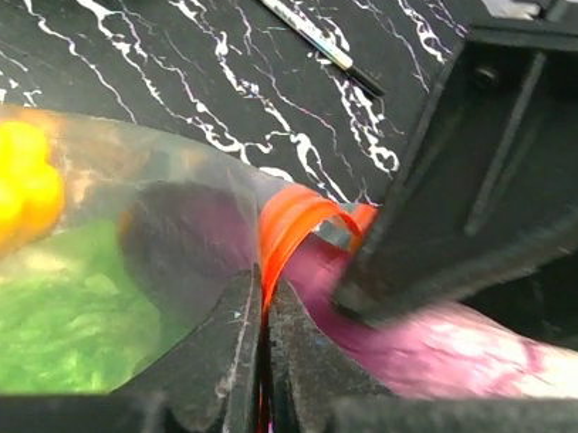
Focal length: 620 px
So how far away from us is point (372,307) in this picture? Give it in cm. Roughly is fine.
15 centimetres
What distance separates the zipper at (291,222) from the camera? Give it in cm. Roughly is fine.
13 centimetres
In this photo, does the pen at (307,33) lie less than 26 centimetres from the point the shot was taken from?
nope
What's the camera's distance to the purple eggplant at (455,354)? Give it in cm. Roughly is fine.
15 centimetres
